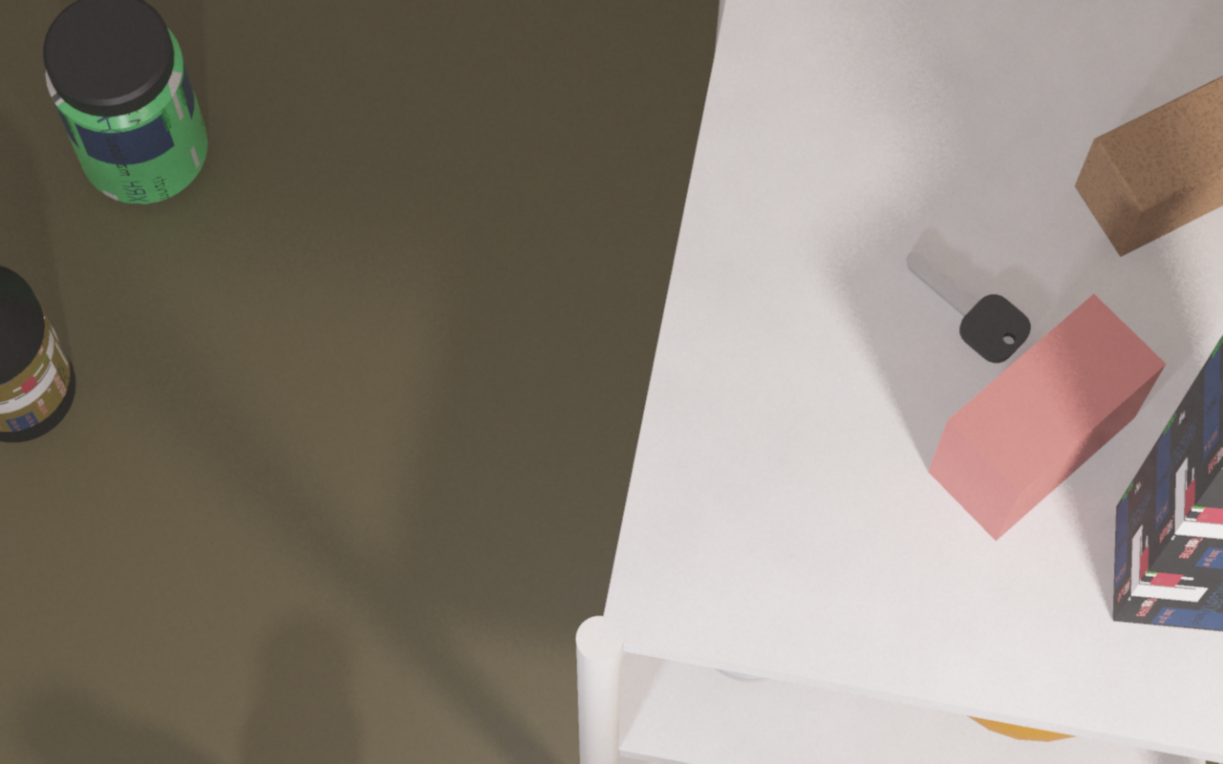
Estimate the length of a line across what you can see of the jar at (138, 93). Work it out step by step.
Physical size ~ 5.8 cm
Edges: (61, 119), (188, 77)
Size in the image = sqrt((188 - 61)**2 + (119 - 77)**2) = 134 px
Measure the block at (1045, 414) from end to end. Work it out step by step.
Physical size ~ 7.7 cm
Edges: (953, 497), (1135, 334)
Size in the image = sqrt((1135 - 953)**2 + (497 - 334)**2) = 244 px
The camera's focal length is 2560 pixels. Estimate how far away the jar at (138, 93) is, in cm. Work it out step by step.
Depth = focal length * physical size / size in the image = 2560 * 5.8 / 134 = 110.8 cm
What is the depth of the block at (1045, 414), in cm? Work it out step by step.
Depth = focal length * physical size / size in the image = 2560 * 7.7 / 244 = 80.8 cm
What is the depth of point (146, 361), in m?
1.168
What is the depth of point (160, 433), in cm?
115.5
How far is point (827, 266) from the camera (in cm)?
84.2
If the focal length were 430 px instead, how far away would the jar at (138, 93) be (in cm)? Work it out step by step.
Depth = focal length * physical size / size in the image = 430 * 5.8 / 134 = 18.6 cm
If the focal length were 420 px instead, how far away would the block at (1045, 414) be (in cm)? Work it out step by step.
Depth = focal length * physical size / size in the image = 420 * 7.7 / 244 = 13.3 cm
